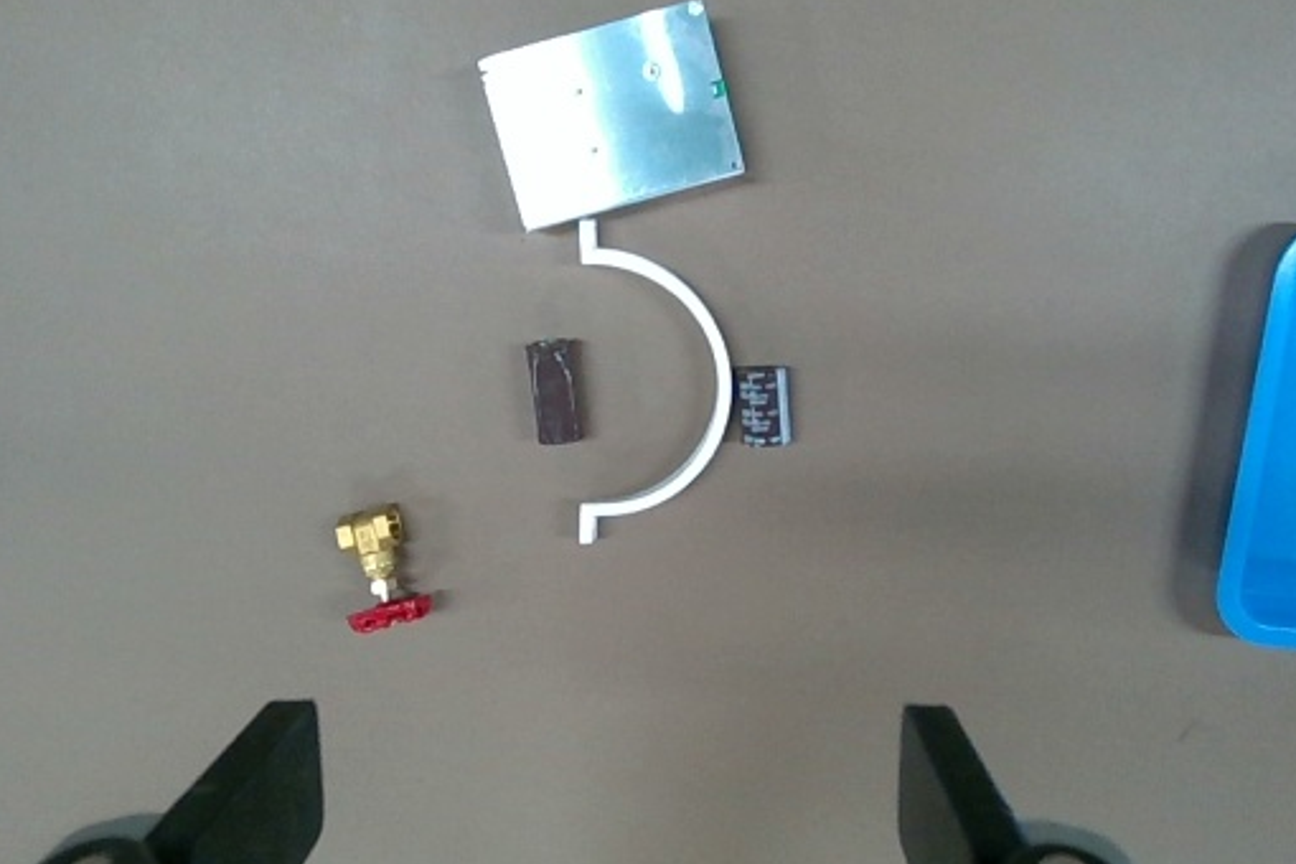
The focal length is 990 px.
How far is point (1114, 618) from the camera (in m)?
0.638
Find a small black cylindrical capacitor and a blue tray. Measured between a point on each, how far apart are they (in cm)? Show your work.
Small black cylindrical capacitor: pixel (766, 405), depth ≈ 59.9 cm
Blue tray: pixel (1274, 529), depth ≈ 62.4 cm
Difference in the image plane ≈ 33.7 cm
Depth difference = 62.4 - 59.9 = 2.5 cm
Distance = √(difference in the image plane² + depth difference²) = √(33.7² + 2.5²) = 33.8 cm
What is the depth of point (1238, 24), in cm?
57.8
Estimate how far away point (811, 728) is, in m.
0.652
